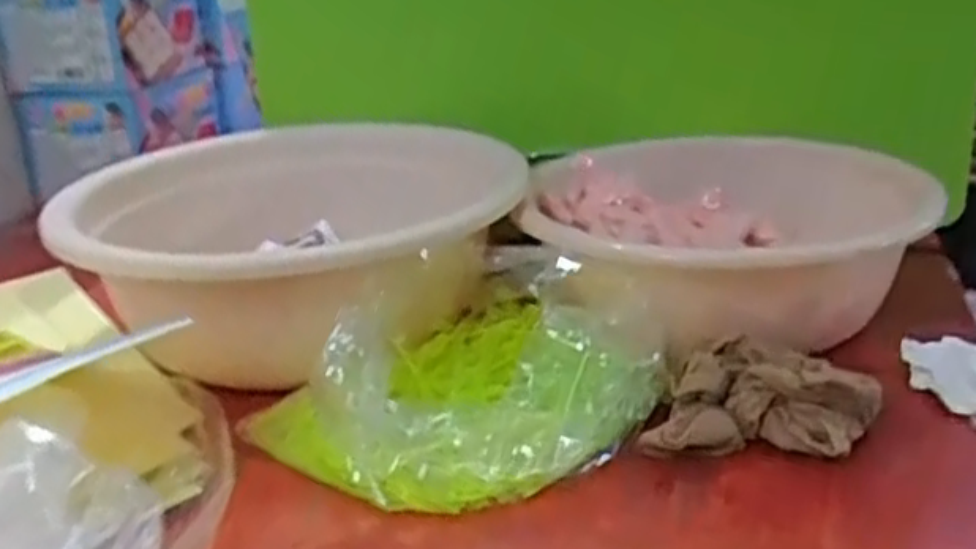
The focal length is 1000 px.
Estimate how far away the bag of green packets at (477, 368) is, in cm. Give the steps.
Edges: (281, 462), (624, 283)
True size ≈ 22.9 cm
Size in pixels = √((624 − 281)² + (462 − 283)²) = 387 px
Depth = focal length × true size ÷ size in pixels = 1000 × 22.9 ÷ 387 = 59.2 cm
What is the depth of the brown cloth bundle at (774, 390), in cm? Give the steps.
Edges: (668, 394), (882, 398)
True size ≈ 12.2 cm
Size in pixels = √((882 − 668)² + (398 − 394)²) = 214 px
Depth = focal length × true size ÷ size in pixels = 1000 × 12.2 ÷ 214 = 57.0 cm
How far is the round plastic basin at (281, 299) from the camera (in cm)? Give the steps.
Edges: (39, 236), (526, 176)
True size ≈ 35.3 cm
Size in pixels = √((526 − 39)² + (236 − 176)²) = 491 px
Depth = focal length × true size ÷ size in pixels = 1000 × 35.3 ÷ 491 = 71.9 cm
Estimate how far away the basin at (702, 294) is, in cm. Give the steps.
Edges: (519, 205), (922, 237)
True size ≈ 29.2 cm
Size in pixels = √((922 − 519)² + (237 − 205)²) = 404 px
Depth = focal length × true size ÷ size in pixels = 1000 × 29.2 ÷ 404 = 72.3 cm
